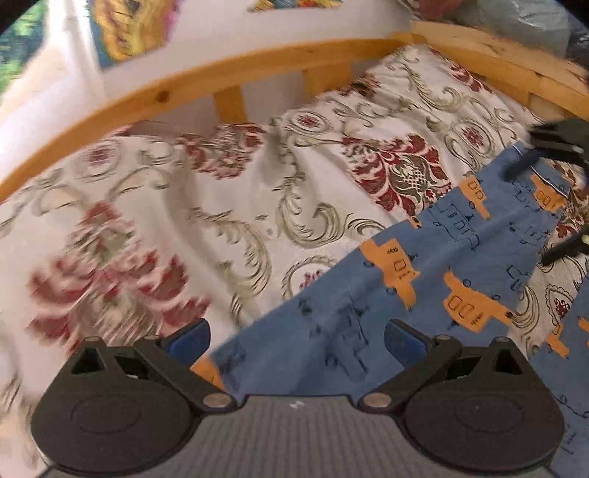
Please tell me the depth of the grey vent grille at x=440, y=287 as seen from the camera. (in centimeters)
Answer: I can't answer that: there isn't a grey vent grille in the photo.
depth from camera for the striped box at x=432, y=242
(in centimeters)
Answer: I can't tell, because I don't see any striped box.
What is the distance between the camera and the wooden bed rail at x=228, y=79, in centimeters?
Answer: About 38.4 cm
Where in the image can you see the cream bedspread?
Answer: x=228, y=205
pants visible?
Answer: Yep
